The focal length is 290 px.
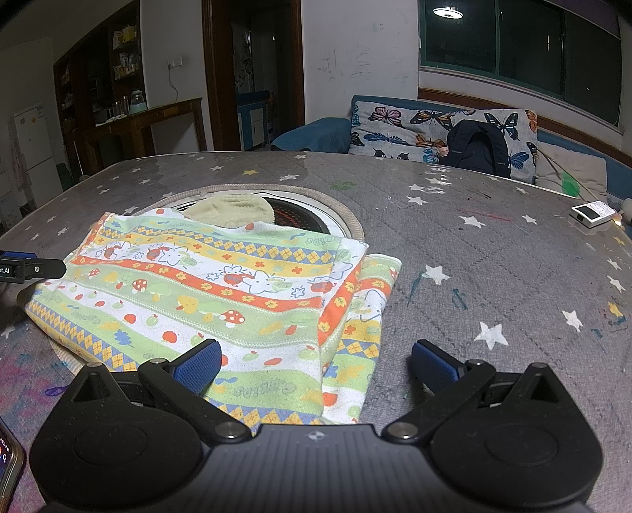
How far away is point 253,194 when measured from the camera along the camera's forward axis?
1.147 ft

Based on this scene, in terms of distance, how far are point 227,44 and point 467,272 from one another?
8.557 feet

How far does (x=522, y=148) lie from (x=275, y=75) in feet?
10.642

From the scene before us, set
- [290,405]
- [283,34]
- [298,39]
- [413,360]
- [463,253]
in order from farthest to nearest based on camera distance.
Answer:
[283,34] > [298,39] > [463,253] > [413,360] > [290,405]

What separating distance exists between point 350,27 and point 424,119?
0.806 m

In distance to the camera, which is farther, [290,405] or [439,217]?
[439,217]

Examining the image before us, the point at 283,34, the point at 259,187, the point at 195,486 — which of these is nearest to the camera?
the point at 195,486

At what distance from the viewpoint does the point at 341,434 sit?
5.6 centimetres

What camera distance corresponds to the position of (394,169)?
427 mm

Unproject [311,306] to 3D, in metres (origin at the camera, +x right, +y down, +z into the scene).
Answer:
(-0.004, 0.020, 0.167)

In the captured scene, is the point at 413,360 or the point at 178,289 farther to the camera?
the point at 178,289

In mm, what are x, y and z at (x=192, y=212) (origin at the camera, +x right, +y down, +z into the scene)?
(-148, -69, 313)

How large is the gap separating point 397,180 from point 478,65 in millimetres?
2470

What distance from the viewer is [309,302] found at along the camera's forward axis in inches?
6.71

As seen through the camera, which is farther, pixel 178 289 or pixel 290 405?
pixel 178 289

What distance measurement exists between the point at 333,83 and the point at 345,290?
1.945m

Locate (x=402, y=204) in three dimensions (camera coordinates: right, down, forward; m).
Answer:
(0.096, -0.078, 0.319)

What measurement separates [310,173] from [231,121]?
224.7cm

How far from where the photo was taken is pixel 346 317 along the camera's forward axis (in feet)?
0.554

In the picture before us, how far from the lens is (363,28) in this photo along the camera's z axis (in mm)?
1347

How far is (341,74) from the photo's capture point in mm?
1599

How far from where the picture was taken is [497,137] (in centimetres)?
106.7

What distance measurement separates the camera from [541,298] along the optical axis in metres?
0.188
